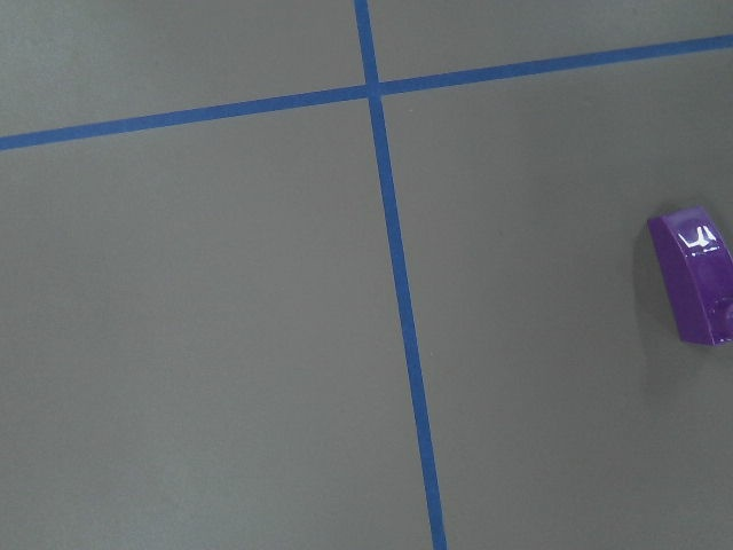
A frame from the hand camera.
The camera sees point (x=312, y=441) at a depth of 39.4 centimeters.
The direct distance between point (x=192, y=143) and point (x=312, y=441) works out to 23.9 centimeters.
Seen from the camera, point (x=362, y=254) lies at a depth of 39.8 centimeters.
